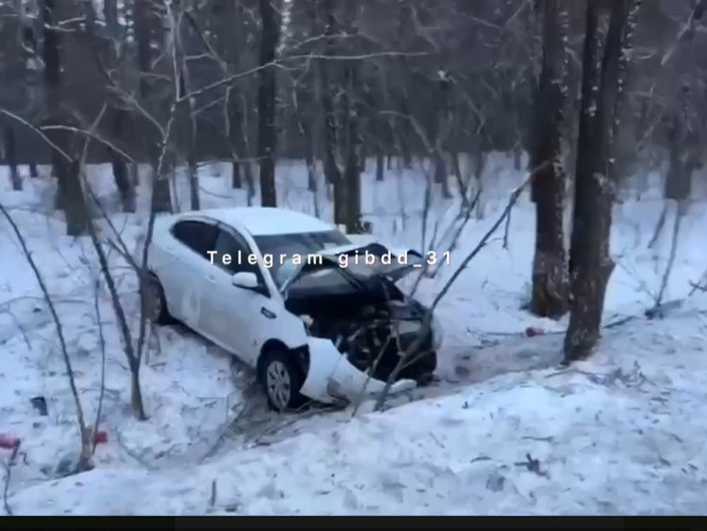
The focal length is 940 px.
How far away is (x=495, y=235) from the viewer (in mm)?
4187

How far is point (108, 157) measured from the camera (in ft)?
12.7

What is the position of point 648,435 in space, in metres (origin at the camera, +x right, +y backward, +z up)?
(1.03, -3.28, -0.59)

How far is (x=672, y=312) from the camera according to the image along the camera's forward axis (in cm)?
453

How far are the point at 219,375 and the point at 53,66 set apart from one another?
1.59 meters

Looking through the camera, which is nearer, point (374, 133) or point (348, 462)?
point (348, 462)

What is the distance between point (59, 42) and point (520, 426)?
2417 millimetres

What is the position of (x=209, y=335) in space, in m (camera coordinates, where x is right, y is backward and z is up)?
(-0.70, -4.58, -0.34)

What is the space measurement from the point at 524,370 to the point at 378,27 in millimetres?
1658

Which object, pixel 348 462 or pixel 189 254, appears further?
pixel 189 254

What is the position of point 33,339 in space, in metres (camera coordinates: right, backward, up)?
(-1.34, -3.93, -0.31)

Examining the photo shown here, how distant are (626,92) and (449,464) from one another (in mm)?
2106

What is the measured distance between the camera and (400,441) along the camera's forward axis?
10.8 ft

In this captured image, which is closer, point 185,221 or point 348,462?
point 348,462

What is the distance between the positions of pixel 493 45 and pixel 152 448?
232 cm

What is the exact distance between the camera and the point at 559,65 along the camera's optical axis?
451 centimetres

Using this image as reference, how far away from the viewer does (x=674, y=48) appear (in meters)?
4.24

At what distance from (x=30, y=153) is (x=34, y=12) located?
61 centimetres

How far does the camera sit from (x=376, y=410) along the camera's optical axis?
3748 millimetres

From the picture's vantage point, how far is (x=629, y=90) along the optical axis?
434 centimetres

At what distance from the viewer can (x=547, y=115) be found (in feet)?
14.6
